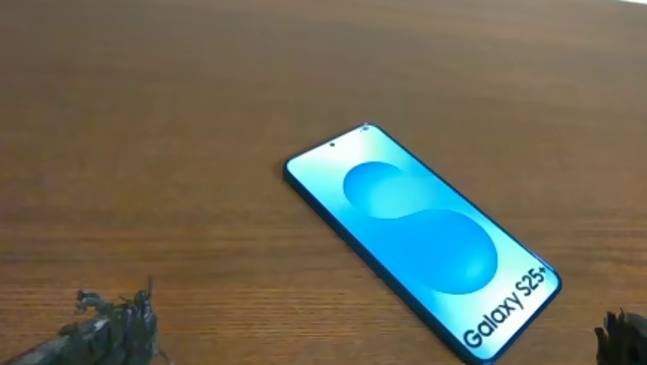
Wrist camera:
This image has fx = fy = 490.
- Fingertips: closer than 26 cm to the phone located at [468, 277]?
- yes
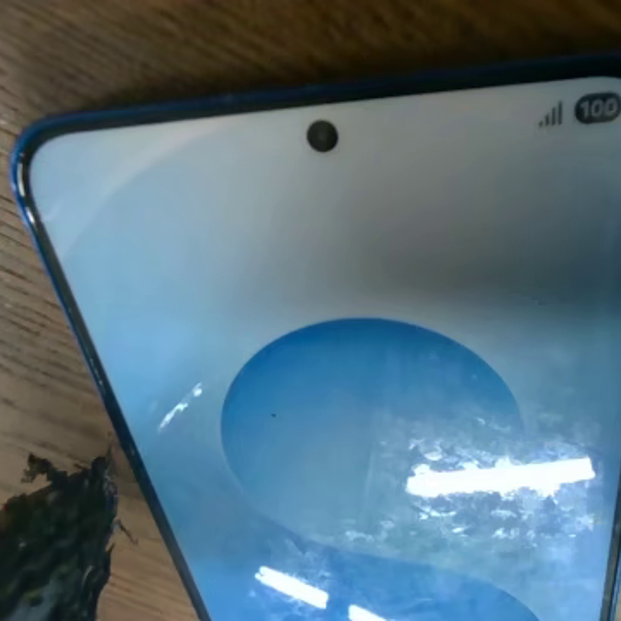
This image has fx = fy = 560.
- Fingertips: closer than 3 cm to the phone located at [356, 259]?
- no
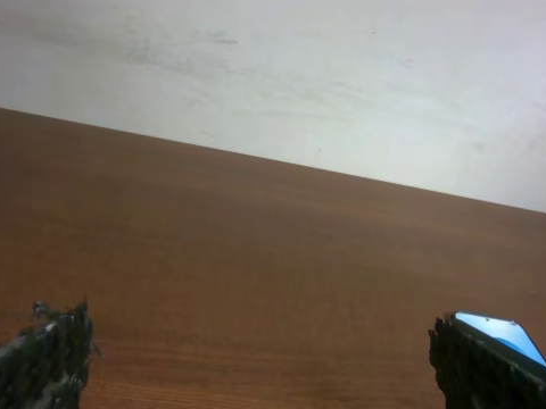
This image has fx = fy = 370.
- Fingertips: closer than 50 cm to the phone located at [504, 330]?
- yes
